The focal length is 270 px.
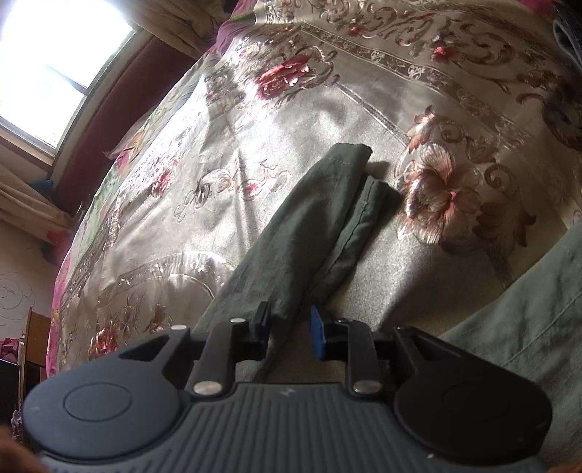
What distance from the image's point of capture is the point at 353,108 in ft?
0.706

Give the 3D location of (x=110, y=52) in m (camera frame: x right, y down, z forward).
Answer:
(-1.374, -1.493, 1.353)

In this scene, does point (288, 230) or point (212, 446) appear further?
point (288, 230)

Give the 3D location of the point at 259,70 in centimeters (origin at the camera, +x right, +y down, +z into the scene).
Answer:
(-4.6, -28.1, 36.9)

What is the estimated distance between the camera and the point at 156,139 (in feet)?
1.912

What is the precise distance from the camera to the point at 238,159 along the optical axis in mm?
314

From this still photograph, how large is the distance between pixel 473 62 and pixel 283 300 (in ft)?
0.693

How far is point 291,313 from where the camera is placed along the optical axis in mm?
140

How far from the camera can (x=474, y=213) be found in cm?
10.9

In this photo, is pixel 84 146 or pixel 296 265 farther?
pixel 84 146

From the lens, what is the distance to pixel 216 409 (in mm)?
49

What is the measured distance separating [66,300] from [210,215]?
83.1cm

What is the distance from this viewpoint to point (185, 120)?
0.481 metres

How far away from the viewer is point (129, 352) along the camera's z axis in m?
0.068

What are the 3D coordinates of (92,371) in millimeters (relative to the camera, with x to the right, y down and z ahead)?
(-52, 33, 52)

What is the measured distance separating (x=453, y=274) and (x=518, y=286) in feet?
0.113

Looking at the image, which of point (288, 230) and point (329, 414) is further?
point (288, 230)

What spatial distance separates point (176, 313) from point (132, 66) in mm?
1970

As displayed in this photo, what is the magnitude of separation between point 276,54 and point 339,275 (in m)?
0.386

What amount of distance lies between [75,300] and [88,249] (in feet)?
0.563

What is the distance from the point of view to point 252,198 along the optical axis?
10.21 inches

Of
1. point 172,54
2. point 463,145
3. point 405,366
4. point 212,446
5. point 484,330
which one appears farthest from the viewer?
point 172,54

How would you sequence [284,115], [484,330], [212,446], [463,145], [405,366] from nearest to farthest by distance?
[212,446]
[405,366]
[484,330]
[463,145]
[284,115]
